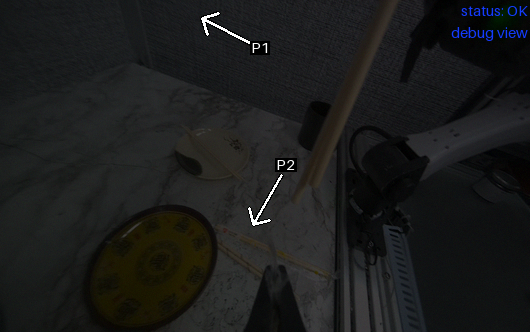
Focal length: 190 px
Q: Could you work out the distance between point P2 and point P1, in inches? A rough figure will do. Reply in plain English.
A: approx 22 inches
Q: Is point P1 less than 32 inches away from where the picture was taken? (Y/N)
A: Y
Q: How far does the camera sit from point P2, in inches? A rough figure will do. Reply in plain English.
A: Roughly 12 inches from the viewpoint.
